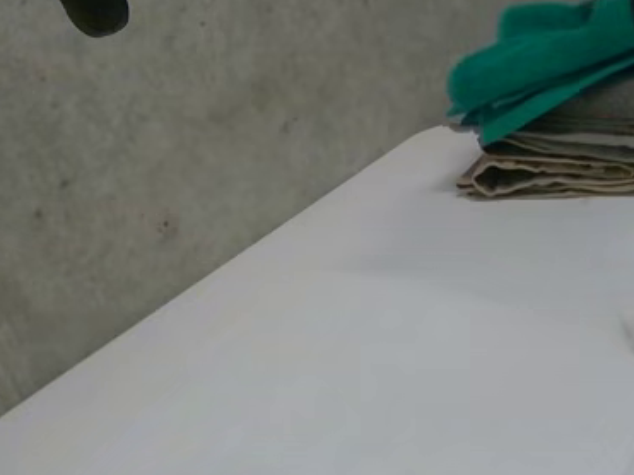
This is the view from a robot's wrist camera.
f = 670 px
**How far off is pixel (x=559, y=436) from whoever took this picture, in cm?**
35.9 cm

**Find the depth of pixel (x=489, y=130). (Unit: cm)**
61.1 cm

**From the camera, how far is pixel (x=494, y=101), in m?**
0.602 m

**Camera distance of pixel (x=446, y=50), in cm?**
103.5 cm

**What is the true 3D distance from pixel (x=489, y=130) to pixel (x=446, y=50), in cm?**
47.1 cm

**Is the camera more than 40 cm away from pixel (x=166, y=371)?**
Yes

